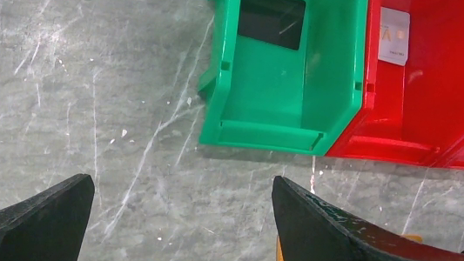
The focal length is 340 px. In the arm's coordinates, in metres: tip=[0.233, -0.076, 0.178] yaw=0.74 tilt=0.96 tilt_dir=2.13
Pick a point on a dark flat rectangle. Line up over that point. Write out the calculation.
Dark flat rectangle: pixel (272, 16)
Spot straight below the gripper: (155, 175)
Gap right in the image ≈ 0.115 m
Gap up in the image ≈ 0.158 m
Image right, in the arm's axes = (cos(yaw), sin(yaw)) = (cos(0.74), sin(0.74)) = (0.738, 0.674)
Image up, in the arm's axes = (-sin(yaw), cos(yaw)) = (-0.674, 0.738)
Move = gap right × image right + gap up × image up = 0.115 × (0.738, 0.674) + 0.158 × (-0.674, 0.738) = (-0.022, 0.194) m
Goal = tip + move = (0.233, -0.076) + (-0.022, 0.194) = (0.211, 0.118) m
Distance to move = √((-0.022)² + 0.194²) = 0.195 m
Lined up before the move (within 0.02 m)? 0.195 ≥ 0.02, so no
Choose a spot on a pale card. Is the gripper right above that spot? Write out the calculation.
Pale card: pixel (394, 34)
Spot straight below the gripper: (155, 175)
Gap right in the image ≈ 0.257 m
Gap up in the image ≈ 0.150 m
Image right, in the arm's axes = (cos(yaw), sin(yaw)) = (cos(0.74), sin(0.74)) = (0.738, 0.674)
Image up, in the arm's axes = (-sin(yaw), cos(yaw)) = (-0.674, 0.738)
Move = gap right × image right + gap up × image up = 0.257 × (0.738, 0.674) + 0.150 × (-0.674, 0.738) = (0.089, 0.284) m
Goal = tip + move = (0.233, -0.076) + (0.089, 0.284) = (0.322, 0.208) m
Distance to move = √(0.089² + 0.284²) = 0.298 m
Lined up (within 0.02 m)? 0.298 ≥ 0.02, so no
